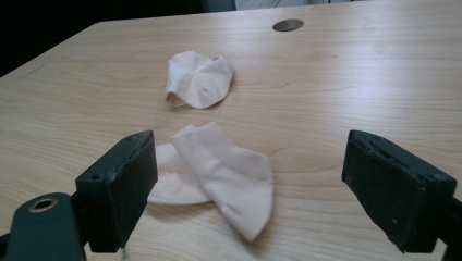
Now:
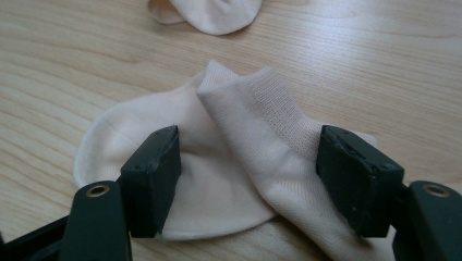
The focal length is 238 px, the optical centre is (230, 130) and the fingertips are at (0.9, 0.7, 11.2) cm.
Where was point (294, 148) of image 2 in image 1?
[223, 162]
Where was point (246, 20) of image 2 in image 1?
[219, 98]
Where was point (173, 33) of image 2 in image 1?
[181, 111]
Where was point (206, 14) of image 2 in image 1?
[198, 99]
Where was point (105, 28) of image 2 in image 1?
[146, 114]
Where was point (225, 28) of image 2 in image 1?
[206, 104]
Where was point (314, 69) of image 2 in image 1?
[256, 119]
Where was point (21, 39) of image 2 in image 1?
[106, 125]
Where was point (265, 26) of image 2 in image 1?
[232, 100]
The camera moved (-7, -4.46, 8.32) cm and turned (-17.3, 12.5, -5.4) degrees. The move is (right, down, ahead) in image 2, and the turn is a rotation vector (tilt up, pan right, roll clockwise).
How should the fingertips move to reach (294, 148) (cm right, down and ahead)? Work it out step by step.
Same point in image 1: (223, 162)
Lens distortion: small
Corrected for the turn = (223, 162) rotated by (17.3, -12.5, 5.4) degrees = (170, 86)
Shift in x = 170 − 294 = -124 px
Pixels from centre = 170 − 230 = -60 px
Depth = (focal length × move right − pixels from centre × move ahead) ÷ shift = (238 × (-7) − (-60) × 8.32) ÷ (-124) = (-1666 − (-499.2)) ÷ (-124) = -1166.8 ÷ (-124) = 9.4 cm
Right of the camera = (x − centre x) × depth ÷ focal length = (294 − 230) × 9.4 ÷ 238 = 2.5 cm
Down from the camera = (y − centre y) × depth ÷ focal length = (148 − 130) × 9.4 ÷ 238 = 0.7 cm
Offset = (right, down, depth) − fingertips = (2.5, 0.7, 9.4) − (0.9, 0.7, 11.2) = (1.6, 0.0, -1.8) cm
Would the fingertips close on that exact spot? yes
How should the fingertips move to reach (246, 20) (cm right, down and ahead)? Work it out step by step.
Same point in image 1: (219, 98)
Lens distortion: small
Corrected for the turn = (219, 98) rotated by (17.3, -12.5, 5.4) degrees = (169, 13)
Shift in x = 169 − 246 = -77 px
Pixels from centre = 169 − 230 = -61 px
Depth = (focal length × move right − pixels from centre × move ahead) ÷ shift = (238 × (-7) − (-61) × 8.32) ÷ (-77) = (-1666 − (-507.52)) ÷ (-77) = -1158.48 ÷ (-77) = 15.0 cm
Right of the camera = (x − centre x) × depth ÷ focal length = (246 − 230) × 15.0 ÷ 238 = 1.0 cm
Down from the camera = (y − centre y) × depth ÷ focal length = (20 − 130) × 15.0 ÷ 238 = -6.9 cm
Offset = (right, down, depth) − fingertips = (1.0, -6.9, 15.0) − (0.9, 0.7, 11.2) = (0.1, -7.6, 3.8) cm
Would the fingertips close on that exact spot? no
